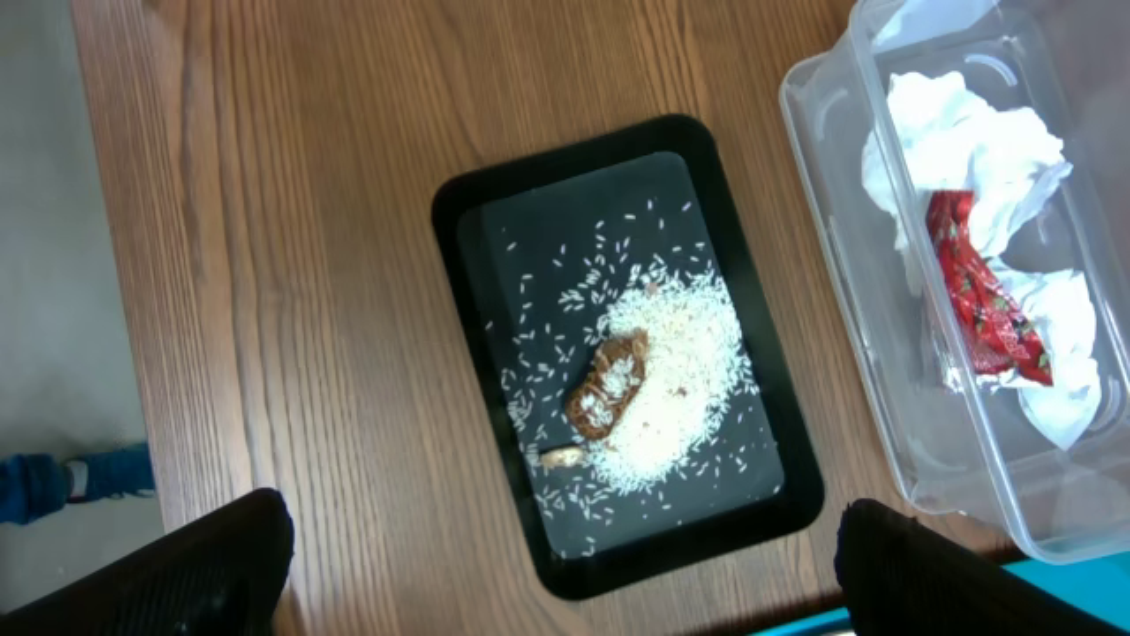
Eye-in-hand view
the black tray span: 28.7 centimetres
width (the black tray): 19.8 centimetres
the black tray distance from viewpoint: 39.6 centimetres
